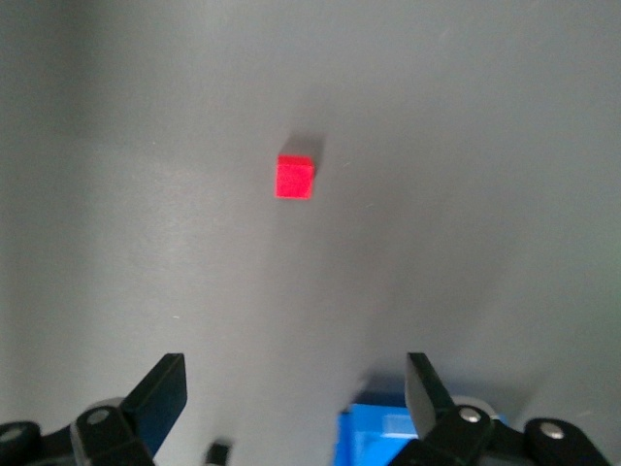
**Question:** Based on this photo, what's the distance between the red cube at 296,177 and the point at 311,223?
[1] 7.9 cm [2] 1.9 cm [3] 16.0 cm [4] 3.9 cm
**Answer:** [1]

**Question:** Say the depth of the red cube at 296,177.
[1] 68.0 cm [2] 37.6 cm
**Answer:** [2]

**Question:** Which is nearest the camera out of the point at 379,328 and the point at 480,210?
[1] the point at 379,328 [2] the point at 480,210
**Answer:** [2]

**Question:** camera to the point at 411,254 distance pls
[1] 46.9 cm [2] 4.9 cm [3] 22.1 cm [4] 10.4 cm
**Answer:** [1]

